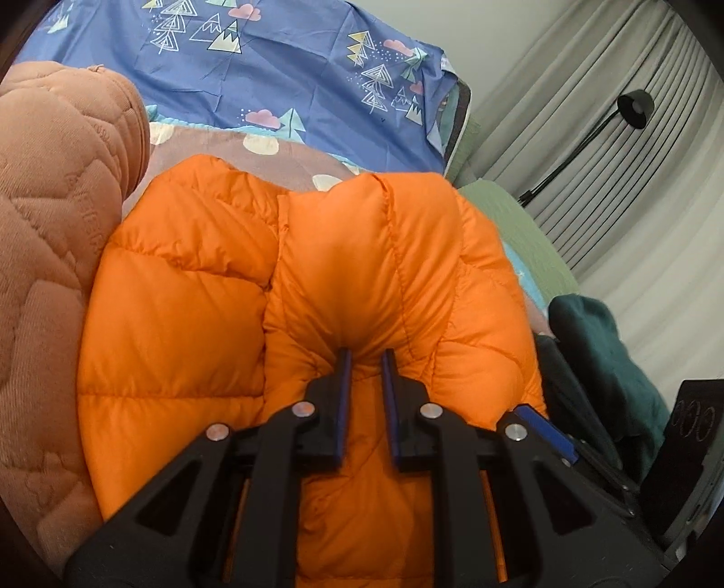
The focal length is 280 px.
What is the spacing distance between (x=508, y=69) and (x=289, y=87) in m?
1.139

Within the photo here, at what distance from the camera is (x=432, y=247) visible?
4.81 inches

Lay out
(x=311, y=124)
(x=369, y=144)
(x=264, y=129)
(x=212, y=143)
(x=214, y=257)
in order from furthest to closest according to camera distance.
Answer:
(x=369, y=144)
(x=311, y=124)
(x=264, y=129)
(x=212, y=143)
(x=214, y=257)

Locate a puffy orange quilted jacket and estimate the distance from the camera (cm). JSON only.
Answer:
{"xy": [362, 271], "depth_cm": 10.8}

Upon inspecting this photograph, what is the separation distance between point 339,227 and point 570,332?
278 mm

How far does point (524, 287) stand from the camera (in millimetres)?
597

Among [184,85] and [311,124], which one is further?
[311,124]

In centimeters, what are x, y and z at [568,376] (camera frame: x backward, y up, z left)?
(-19.5, -8.3, -19.2)

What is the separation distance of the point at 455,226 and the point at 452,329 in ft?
0.169

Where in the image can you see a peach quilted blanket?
(45, 271)

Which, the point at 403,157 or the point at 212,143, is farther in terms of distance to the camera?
the point at 403,157

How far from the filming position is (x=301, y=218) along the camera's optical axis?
0.123 meters

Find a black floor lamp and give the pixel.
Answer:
(634,104)

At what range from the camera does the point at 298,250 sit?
0.114 meters

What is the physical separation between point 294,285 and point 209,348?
0.142 ft

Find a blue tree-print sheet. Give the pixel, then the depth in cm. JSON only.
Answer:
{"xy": [272, 67], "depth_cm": 50.5}

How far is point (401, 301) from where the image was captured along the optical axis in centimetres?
11.5

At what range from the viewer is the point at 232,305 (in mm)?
98

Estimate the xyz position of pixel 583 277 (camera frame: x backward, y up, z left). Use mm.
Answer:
(-759, 37, -797)

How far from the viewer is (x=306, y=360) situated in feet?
0.350

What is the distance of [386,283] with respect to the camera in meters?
0.111
